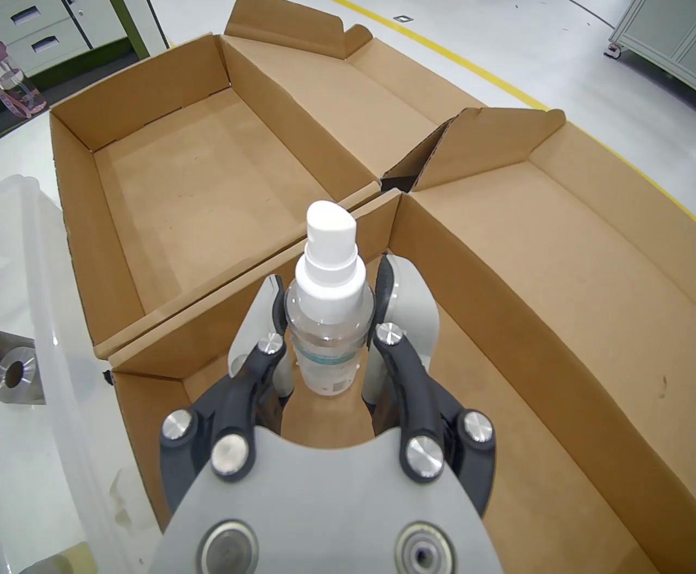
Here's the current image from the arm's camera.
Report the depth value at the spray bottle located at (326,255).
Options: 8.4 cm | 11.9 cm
8.4 cm
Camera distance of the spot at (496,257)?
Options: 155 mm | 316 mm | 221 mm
155 mm
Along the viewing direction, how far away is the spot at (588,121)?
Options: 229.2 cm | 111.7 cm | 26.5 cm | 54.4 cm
111.7 cm
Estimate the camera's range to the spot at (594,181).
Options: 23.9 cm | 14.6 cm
23.9 cm
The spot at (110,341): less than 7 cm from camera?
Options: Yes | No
No
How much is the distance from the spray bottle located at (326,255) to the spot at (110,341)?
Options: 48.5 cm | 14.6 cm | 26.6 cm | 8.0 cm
14.6 cm
